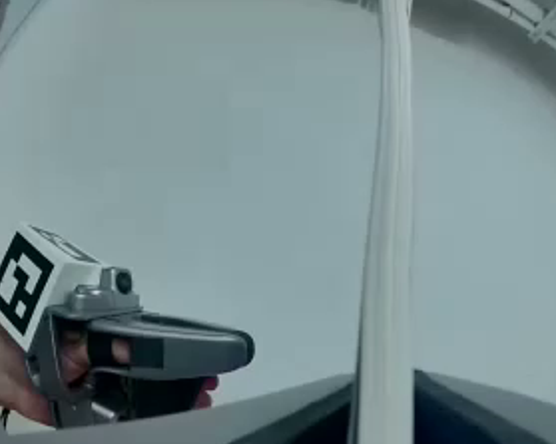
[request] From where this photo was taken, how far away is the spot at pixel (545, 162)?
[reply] Roughly 99.2 centimetres
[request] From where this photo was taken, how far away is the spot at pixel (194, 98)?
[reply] Roughly 98.5 centimetres
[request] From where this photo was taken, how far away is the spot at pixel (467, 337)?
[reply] Roughly 85.8 centimetres
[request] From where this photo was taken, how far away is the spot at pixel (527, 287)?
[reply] Roughly 88.7 centimetres
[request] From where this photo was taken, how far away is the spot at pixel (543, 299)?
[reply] Roughly 87.7 centimetres
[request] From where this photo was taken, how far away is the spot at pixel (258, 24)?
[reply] Roughly 106.2 centimetres
